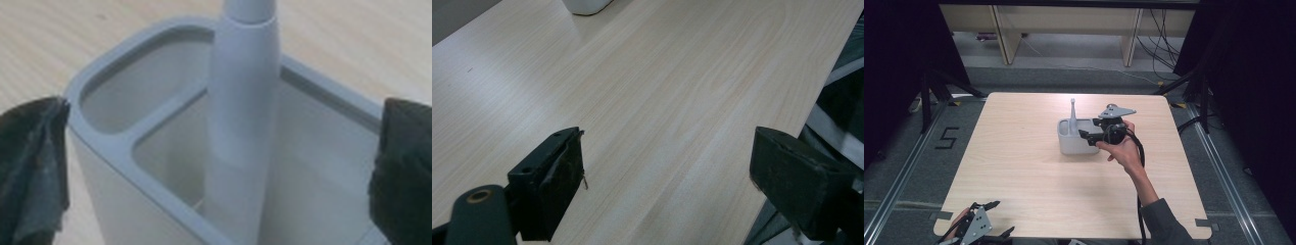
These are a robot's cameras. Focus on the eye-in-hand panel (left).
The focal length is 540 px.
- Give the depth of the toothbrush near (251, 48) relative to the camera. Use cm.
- 16.3 centimetres.
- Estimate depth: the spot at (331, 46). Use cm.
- I'd say 38.3 centimetres.
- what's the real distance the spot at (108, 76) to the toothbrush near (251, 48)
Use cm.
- 6.5 centimetres or so.
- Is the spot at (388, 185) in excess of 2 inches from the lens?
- yes
